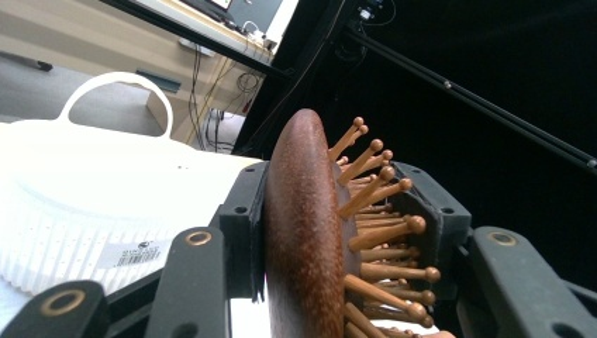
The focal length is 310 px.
<question>How far does the spot at [416, 26] sit from the spot at [442, 295], in mm? Number only.</question>
<answer>1452</answer>
<question>I'm wondering how far the spot at [180, 220] is from the spot at [562, 224]. Report lengths in mm. Number only.</question>
<answer>1192</answer>
<question>Camera distance of the spot at [416, 26], in mm? Number only.</question>
<answer>1300</answer>
<question>Range to the spot at [442, 295], in mm? Number only.</question>
<answer>84</answer>
<question>Give me the depth of the spot at [287, 31]. Report lengths in mm. Number only.</question>
<answer>1361</answer>
<question>Which is the far one, the spot at [79, 123] or the spot at [452, 269]?</question>
<answer>spot at [79, 123]</answer>
<question>Kindly provide the distance between the spot at [79, 123] and the spot at [452, 269]. Report lengths in mm. Number only.</question>
<answer>1807</answer>
